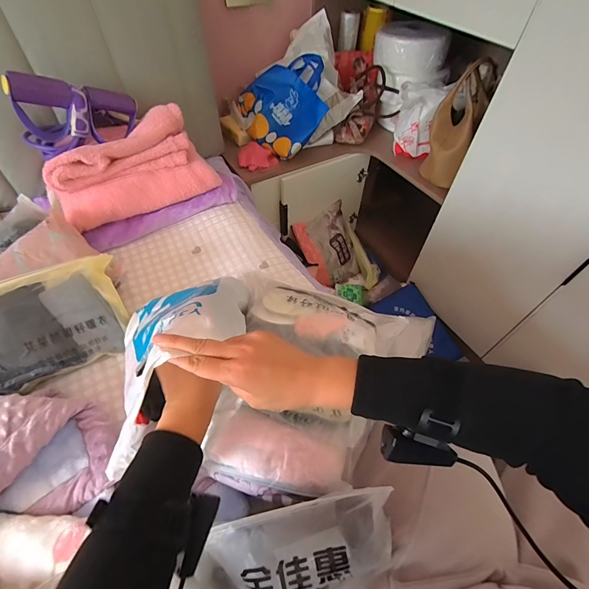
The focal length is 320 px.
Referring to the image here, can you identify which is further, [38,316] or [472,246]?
[472,246]

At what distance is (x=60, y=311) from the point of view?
1.845 ft

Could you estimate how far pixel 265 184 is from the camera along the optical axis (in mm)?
1163

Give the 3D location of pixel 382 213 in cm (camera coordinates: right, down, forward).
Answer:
(40.3, -37.5, 149.0)

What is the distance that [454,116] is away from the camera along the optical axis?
1.062 metres

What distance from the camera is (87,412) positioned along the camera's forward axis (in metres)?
0.516

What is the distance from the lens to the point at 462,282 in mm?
1126

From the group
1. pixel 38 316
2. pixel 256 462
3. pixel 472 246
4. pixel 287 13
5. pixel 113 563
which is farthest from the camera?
pixel 287 13

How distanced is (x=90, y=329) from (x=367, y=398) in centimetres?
51.1

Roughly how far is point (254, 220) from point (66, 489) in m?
0.654

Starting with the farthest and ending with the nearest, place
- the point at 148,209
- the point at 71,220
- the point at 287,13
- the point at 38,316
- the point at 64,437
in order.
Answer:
the point at 287,13, the point at 148,209, the point at 71,220, the point at 38,316, the point at 64,437

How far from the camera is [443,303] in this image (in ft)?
4.053

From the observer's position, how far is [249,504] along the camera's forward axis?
1.523 ft

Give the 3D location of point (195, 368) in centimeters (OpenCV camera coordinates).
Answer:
(-9.5, 7.1, 31.0)

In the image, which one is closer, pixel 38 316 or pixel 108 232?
pixel 38 316

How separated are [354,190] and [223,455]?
1.228 metres

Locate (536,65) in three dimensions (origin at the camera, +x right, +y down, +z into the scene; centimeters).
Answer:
(47.8, -45.1, 63.8)

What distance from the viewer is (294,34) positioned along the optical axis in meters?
1.206

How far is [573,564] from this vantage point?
0.390 m

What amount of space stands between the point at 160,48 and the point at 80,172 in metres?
0.398

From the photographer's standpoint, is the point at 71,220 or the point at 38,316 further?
the point at 71,220

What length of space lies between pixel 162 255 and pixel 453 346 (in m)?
1.064

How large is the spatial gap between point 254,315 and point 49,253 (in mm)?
446
